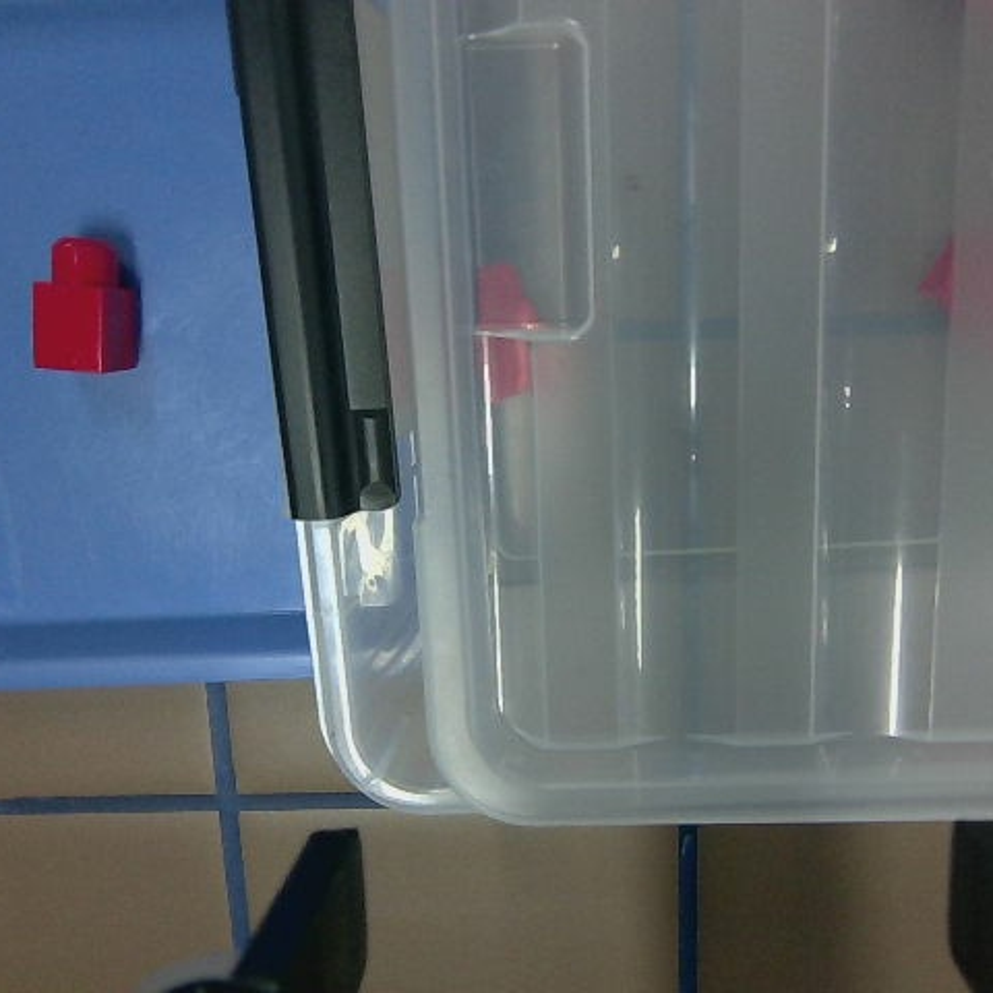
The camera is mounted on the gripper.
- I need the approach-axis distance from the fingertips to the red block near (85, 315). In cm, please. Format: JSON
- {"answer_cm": 27.2}
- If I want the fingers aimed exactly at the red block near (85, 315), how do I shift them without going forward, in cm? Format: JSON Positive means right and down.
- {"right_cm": -23.0, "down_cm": -10.8}
